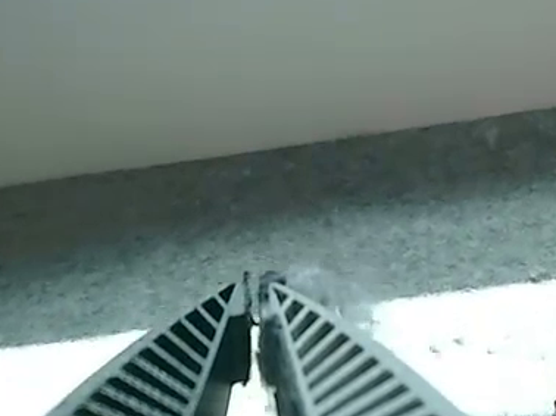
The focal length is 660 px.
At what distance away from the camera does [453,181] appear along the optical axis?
0.44 m

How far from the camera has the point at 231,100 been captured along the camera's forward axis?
19.23 inches

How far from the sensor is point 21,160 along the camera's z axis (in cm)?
52.1

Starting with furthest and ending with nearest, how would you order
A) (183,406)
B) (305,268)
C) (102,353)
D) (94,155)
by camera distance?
(94,155)
(305,268)
(102,353)
(183,406)

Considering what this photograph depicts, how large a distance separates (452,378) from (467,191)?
15.1 cm

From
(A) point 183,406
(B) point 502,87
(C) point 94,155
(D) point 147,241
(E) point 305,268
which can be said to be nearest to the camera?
(A) point 183,406

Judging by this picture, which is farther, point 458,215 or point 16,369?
point 458,215

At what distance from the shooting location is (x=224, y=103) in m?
0.49

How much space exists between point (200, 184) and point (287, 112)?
0.277 ft

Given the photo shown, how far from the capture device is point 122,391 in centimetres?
9.8

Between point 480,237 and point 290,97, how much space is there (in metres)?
0.18

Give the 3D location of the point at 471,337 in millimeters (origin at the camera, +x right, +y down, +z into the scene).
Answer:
(97, 65, 333)

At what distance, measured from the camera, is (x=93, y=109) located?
49.3 centimetres

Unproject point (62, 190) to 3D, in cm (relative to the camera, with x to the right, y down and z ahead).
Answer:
(-16.6, -1.4, 51.5)

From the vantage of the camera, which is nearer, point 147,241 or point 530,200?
point 530,200

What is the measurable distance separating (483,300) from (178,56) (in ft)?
0.86

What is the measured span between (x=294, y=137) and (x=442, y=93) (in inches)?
4.51

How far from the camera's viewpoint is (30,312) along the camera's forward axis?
1.331 ft

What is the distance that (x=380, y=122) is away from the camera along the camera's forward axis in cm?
50.1

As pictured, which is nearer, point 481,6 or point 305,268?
point 305,268

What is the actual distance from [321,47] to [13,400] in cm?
29.3

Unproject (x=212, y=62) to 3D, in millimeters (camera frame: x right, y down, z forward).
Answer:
(-47, -104, 469)

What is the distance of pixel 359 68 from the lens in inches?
18.60
